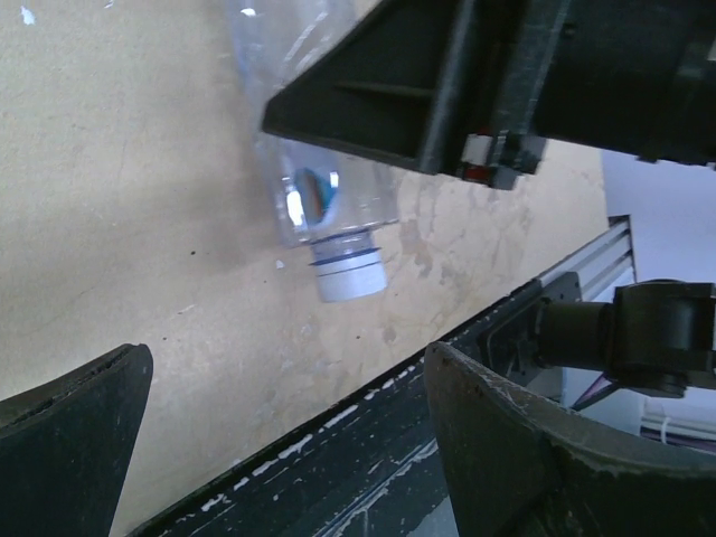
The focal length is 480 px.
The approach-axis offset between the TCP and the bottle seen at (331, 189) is 10.4 cm.
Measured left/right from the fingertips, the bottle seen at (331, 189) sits 1.8 cm right.
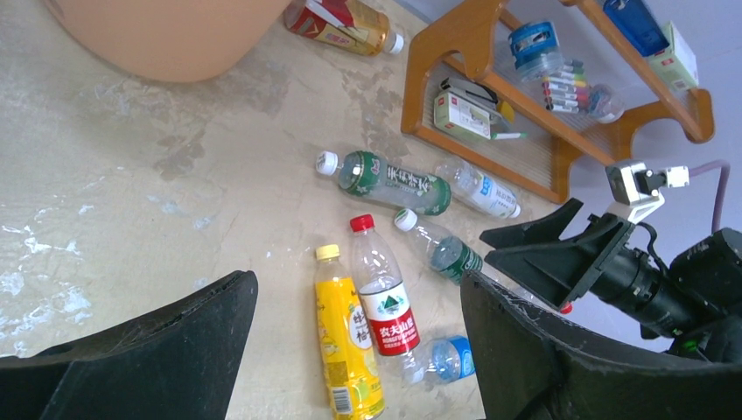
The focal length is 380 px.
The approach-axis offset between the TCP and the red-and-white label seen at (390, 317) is 15.1 cm.
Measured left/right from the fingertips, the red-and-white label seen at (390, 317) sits 2.7 cm right.
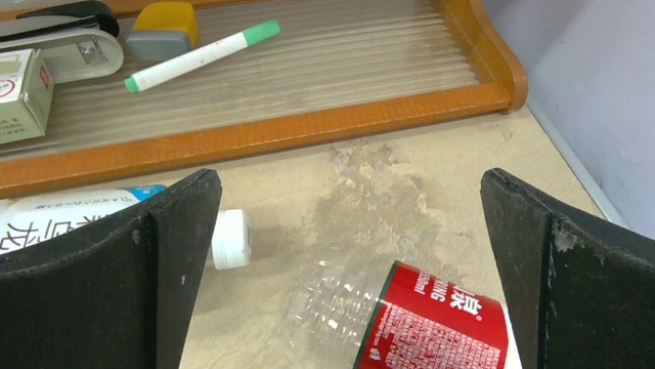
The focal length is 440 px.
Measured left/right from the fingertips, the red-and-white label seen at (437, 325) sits 3.5 cm right.
